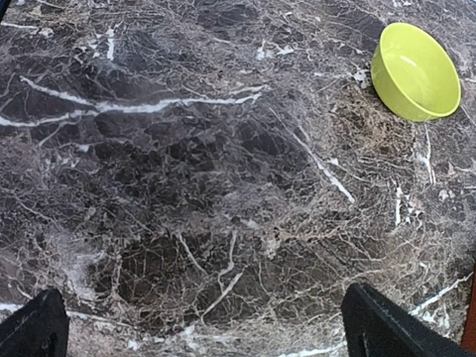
1. Is the lime-green bowl at (416, 78) within a radius of 20 cm around the gripper fingertips?
Options: Yes | No
No
